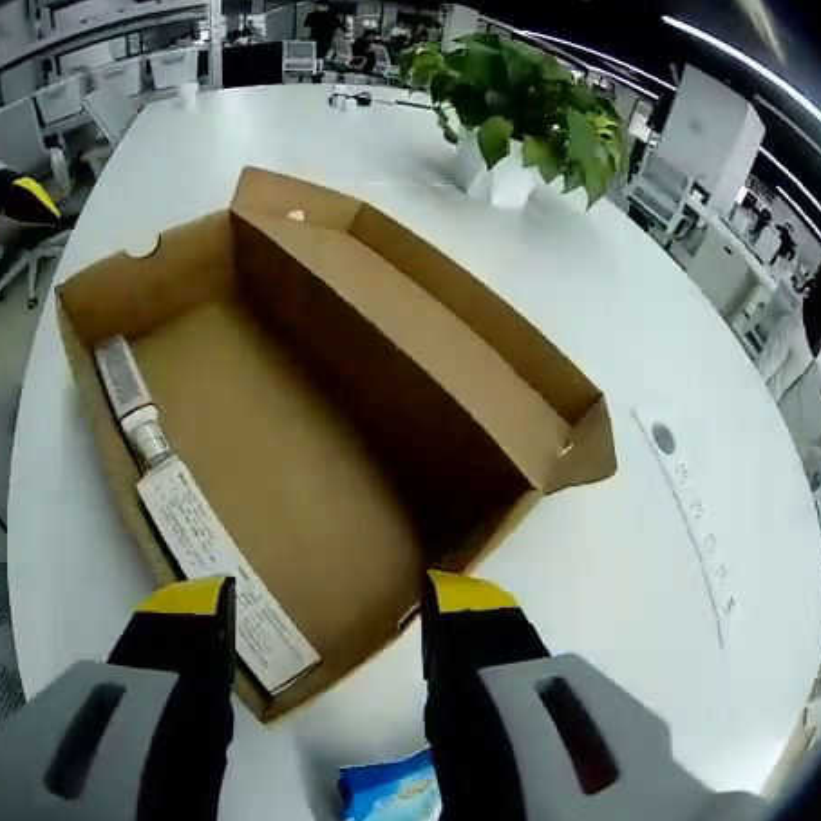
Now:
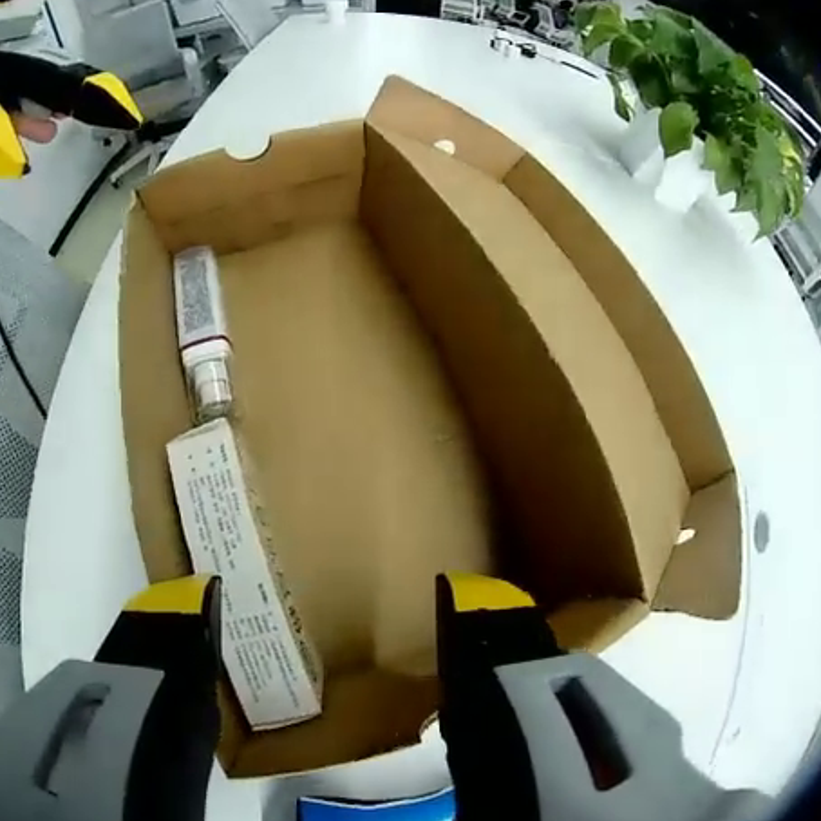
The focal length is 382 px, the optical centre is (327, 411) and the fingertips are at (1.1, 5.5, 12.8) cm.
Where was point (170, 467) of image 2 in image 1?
[143, 500]
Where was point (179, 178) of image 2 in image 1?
[92, 279]
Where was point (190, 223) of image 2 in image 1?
[102, 317]
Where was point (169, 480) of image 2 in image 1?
[144, 511]
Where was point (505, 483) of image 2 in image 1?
[403, 466]
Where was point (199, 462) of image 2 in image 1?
[165, 489]
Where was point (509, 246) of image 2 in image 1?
[357, 285]
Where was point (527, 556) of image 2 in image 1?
[435, 511]
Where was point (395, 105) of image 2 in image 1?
[252, 192]
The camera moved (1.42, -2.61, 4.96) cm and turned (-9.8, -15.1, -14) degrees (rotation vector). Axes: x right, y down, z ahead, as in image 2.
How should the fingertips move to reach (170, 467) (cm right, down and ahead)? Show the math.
In image 1: (143, 500)
Lens distortion: too large to triangulate
Depth ~ 13.7 cm
Right of the camera ~ -6.0 cm
Down from the camera ~ 2.2 cm
From the fingertips = (right, down, depth) - fingertips = (-6.0, 2.2, 13.7) - (1.1, 5.5, 12.8) = (-7.1, -3.3, 0.9) cm
Between the fingers? no
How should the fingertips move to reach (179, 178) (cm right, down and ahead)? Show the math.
In image 1: (92, 279)
Lens distortion: too large to triangulate
Depth ~ 18.7 cm
Right of the camera ~ -8.9 cm
Down from the camera ~ -14.1 cm
From the fingertips = (right, down, depth) - fingertips = (-8.9, -14.1, 18.7) - (1.1, 5.5, 12.8) = (-10.0, -19.6, 5.9) cm
Between the fingers? no
